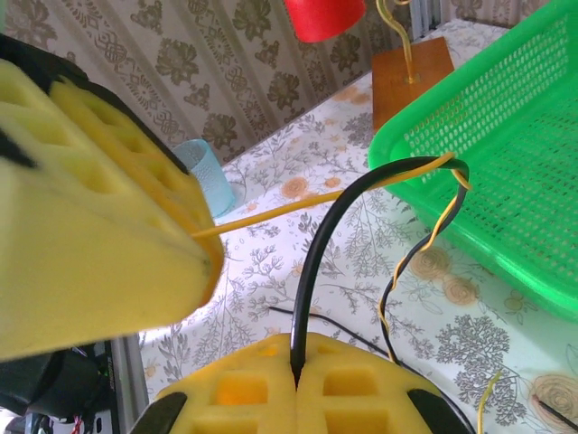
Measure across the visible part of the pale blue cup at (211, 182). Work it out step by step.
True span ~ 11.3 cm
Edges: (186, 141), (229, 210)
Span in the image = sqrt((229 - 186)**2 + (210 - 141)**2) = 81 px
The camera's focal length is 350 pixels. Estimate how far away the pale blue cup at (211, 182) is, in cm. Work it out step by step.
Distance = focal length * true span / span in the image = 350 * 11.3 / 81 = 48.8 cm
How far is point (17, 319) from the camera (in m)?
0.053
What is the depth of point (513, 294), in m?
0.306
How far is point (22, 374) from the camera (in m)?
0.310
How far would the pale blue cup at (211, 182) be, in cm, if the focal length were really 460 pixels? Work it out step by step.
Distance = focal length * true span / span in the image = 460 * 11.3 / 81 = 64.2 cm
